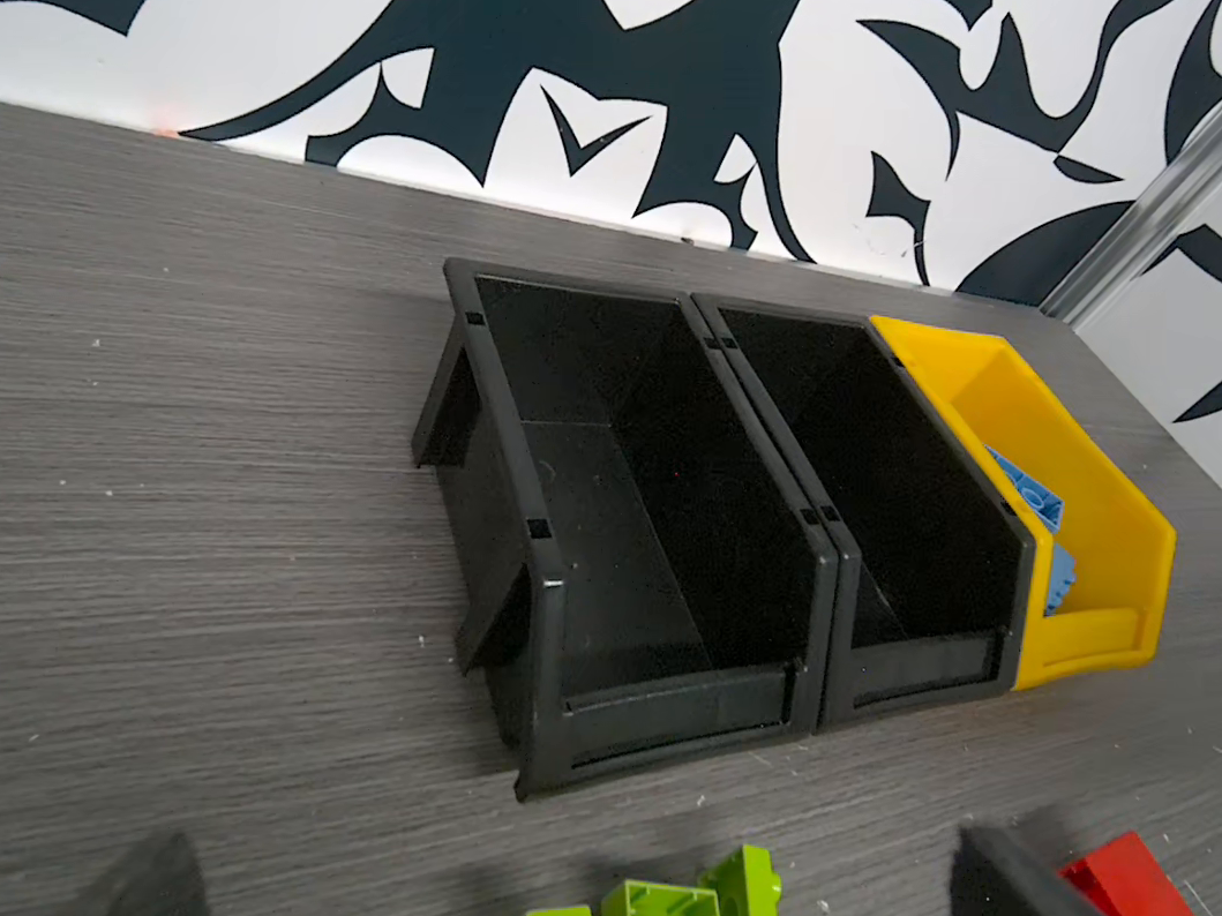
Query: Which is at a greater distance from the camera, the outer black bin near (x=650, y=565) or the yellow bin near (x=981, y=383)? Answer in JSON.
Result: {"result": "yellow bin"}
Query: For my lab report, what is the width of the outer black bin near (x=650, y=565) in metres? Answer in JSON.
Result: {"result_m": 0.131}
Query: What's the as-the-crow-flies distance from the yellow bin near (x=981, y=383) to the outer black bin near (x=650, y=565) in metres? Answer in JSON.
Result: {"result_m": 0.260}
